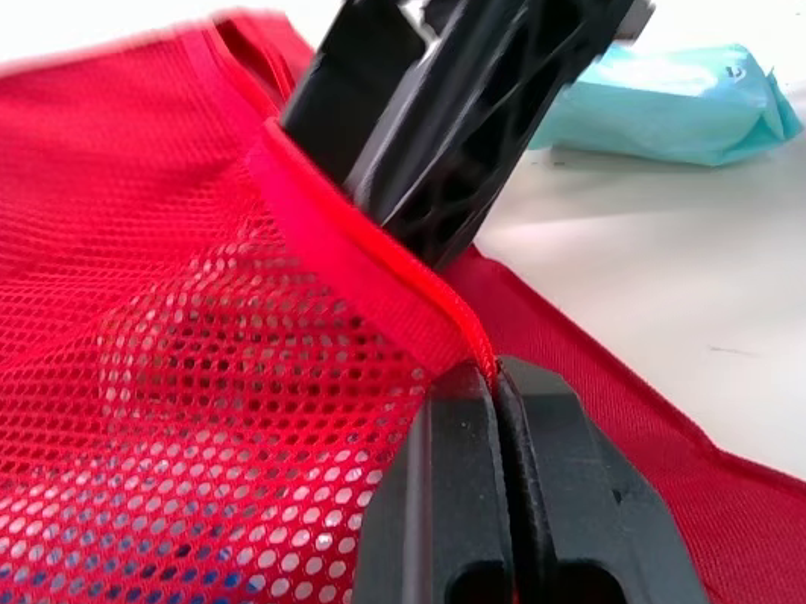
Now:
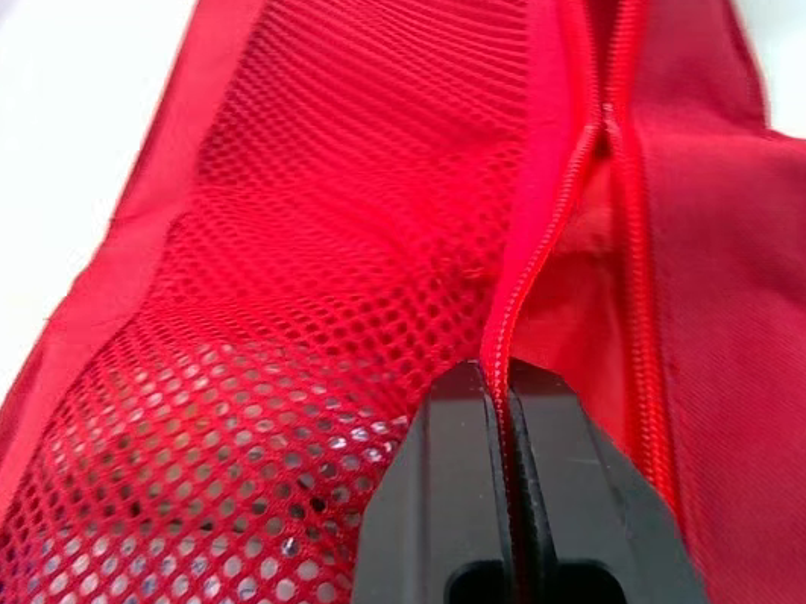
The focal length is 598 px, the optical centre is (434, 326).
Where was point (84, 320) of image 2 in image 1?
out of view
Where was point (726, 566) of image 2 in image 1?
out of view
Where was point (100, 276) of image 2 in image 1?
out of view
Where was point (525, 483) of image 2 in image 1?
on the gripper
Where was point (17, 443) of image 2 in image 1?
out of view
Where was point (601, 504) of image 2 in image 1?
on the gripper
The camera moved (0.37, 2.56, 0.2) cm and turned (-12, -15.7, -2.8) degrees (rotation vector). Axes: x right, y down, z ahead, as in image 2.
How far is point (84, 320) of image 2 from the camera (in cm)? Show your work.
Match in image 1: out of view, so can't triangulate
Depth by eye ≈ 13.3 cm
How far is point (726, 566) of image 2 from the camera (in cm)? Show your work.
Match in image 1: out of view, so can't triangulate
Depth by eye ≈ 8.4 cm
